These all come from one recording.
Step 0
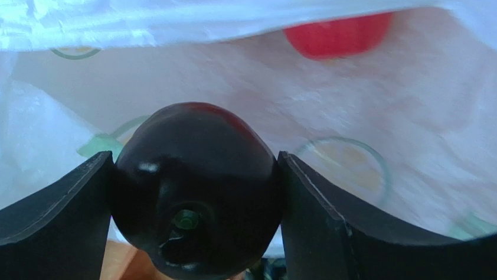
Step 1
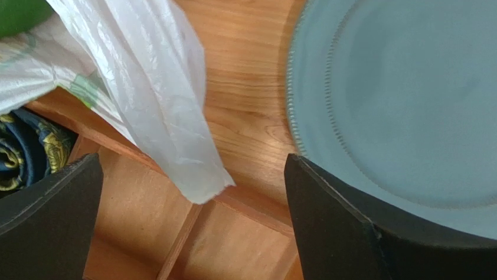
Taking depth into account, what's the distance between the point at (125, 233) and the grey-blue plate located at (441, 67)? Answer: ~24.9cm
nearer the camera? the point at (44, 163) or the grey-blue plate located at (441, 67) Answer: the point at (44, 163)
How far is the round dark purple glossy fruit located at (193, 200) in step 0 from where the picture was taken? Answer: ~11.5cm
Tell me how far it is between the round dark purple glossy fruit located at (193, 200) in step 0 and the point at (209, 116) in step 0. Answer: ~3.2cm
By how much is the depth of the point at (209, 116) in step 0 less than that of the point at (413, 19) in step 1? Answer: 13.2cm
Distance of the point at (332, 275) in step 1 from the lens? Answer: ~10.4cm
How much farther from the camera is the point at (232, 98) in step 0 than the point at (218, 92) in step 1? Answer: 7.1cm
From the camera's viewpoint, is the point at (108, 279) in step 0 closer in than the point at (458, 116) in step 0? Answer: nope
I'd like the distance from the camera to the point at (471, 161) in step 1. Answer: ~27.9cm
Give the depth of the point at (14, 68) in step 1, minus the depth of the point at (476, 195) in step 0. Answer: -5.8cm
